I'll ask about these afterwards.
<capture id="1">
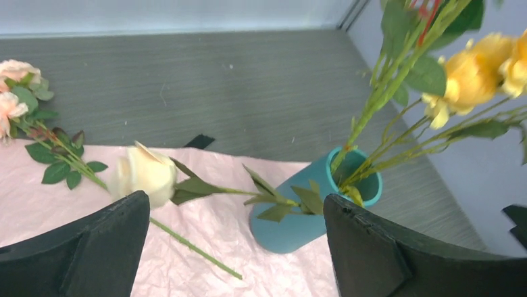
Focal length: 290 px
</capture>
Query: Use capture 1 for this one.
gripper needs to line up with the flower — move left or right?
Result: left
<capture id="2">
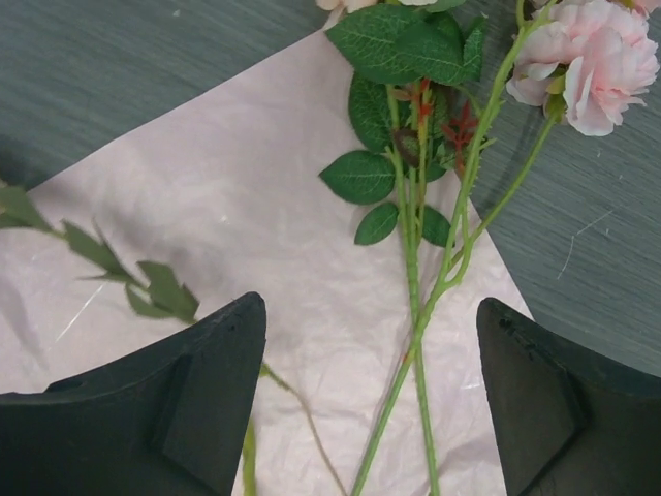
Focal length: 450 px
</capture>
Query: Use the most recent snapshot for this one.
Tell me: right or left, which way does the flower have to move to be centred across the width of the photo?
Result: left
